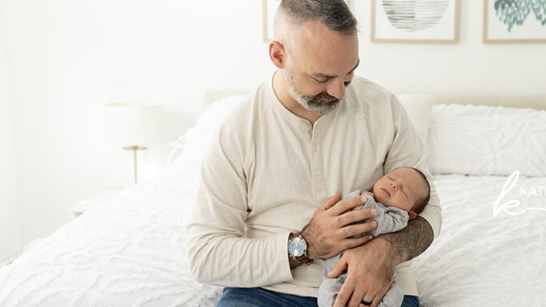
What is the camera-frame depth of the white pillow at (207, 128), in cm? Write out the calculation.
Opposite edges: (232, 94), (187, 159)
True size parallel to the image plane ≈ 35.9 cm
Apparent size = √((232 − 187)² + (159 − 94)²) = 79 px
Focal length ≈ 650 px
Distance from the camera = focal length × true size ÷ apparent size = 650 × 35.9 ÷ 79 = 295.4 cm
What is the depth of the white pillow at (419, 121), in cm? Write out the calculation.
Opposite edges: (398, 94), (427, 144)
True size parallel to the image plane ≈ 25.8 cm
Apparent size = √((427 − 398)² + (144 − 94)²) = 58 px
Distance from the camera = focal length × true size ÷ apparent size = 650 × 25.8 ÷ 58 = 289.1 cm
